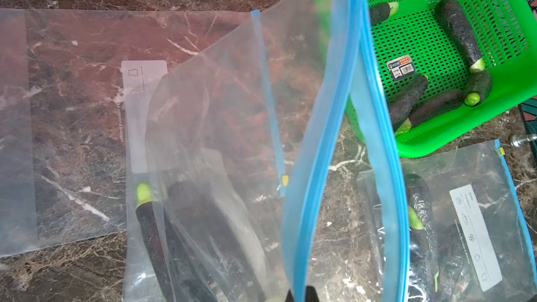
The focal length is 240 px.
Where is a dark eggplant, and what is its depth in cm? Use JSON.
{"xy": [480, 84], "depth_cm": 41.6}
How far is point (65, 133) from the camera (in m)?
0.28
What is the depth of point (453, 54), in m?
0.47
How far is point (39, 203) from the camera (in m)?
0.26
